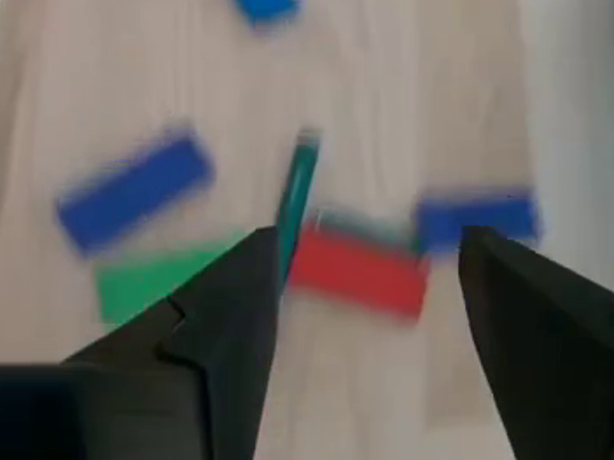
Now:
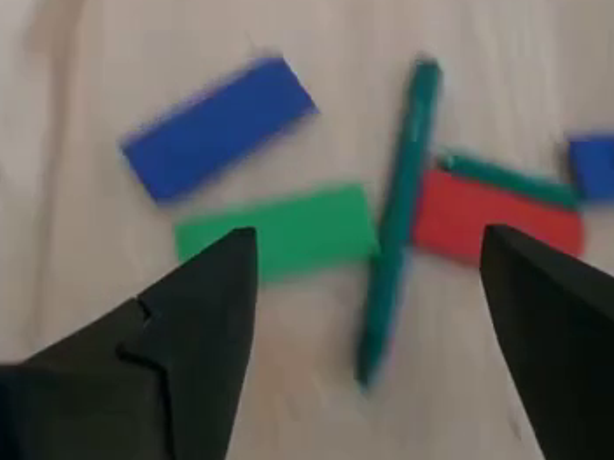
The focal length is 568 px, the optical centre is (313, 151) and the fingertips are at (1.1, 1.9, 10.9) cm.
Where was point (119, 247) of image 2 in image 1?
[50, 289]
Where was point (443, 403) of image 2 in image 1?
[309, 408]
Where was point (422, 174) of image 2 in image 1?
[300, 226]
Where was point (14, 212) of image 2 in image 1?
out of view
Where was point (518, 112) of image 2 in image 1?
[382, 176]
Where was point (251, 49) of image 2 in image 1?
[165, 119]
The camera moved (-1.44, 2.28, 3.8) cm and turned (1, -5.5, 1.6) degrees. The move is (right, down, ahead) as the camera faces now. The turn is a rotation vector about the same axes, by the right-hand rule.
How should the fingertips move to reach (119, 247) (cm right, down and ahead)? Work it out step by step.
Match in image 1: (50, 289)
Lens distortion: small
Without the rotation = (50, 289) rotated by (-1, 5.5, -1.6) degrees = (116, 300)
Disparity in y = 300 - 247 = 53 px
Pixels from centre = 300 - 151 = 149 px
Depth = (focal length * move down - pixels from centre * move ahead) / disparity = (568 * 2.28 - 149 * 3.8) / 53 = (1295.04 - 566.2) / 53 = 728.84 / 53 = 13.8 cm
Right of the camera = (x - centre x) * depth / focal length = (119 - 313) * 13.8 / 568 = -4.7 cm
Down from the camera = (y - centre y) * depth / focal length = (247 - 151) * 13.8 / 568 = 2.3 cm
From the fingertips = (right, down, depth) - fingertips = (-4.7, 2.3, 13.8) - (1.1, 1.9, 10.9) = (-5.8, 0.4, 2.9) cm
Between the fingers? no
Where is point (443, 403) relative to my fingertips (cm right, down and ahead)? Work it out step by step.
Match in image 1: (309, 408)
Lens distortion: small
Without the rotation = (309, 408) rotated by (-1, 5.5, -1.6) degrees = (371, 420)
Disparity in x = 371 - 443 = -72 px
Pixels from centre = 371 - 313 = 58 px
Depth = (focal length * move right - pixels from centre * move ahead) / disparity = (568 * (-1.44) - 58 * 3.8) / (-72) = (-817.92 - 220.4) / (-72) = -1038.32 / (-72) = 14.4 cm
Right of the camera = (x - centre x) * depth / focal length = (443 - 313) * 14.4 / 568 = 3.3 cm
Down from the camera = (y - centre y) * depth / focal length = (403 - 151) * 14.4 / 568 = 6.4 cm
From the fingertips = (right, down, depth) - fingertips = (3.3, 6.4, 14.4) - (1.1, 1.9, 10.9) = (2.2, 4.5, 3.5) cm
Between the fingers? no
